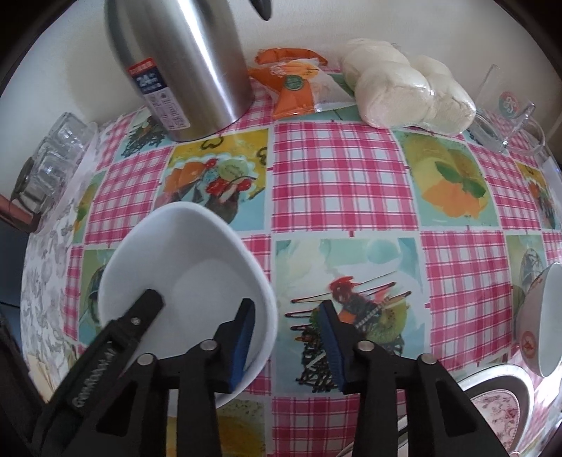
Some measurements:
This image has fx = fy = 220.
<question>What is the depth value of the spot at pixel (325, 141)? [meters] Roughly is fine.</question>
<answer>0.19 m</answer>
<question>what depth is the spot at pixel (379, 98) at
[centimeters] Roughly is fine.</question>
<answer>15 cm</answer>
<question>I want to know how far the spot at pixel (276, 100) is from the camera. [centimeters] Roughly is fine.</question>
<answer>20 cm</answer>
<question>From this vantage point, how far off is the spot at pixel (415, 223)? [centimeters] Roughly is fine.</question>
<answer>16 cm</answer>
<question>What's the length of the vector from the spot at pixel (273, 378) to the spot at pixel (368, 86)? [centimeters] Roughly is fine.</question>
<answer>26 cm</answer>
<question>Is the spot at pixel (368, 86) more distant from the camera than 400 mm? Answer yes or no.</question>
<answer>No</answer>
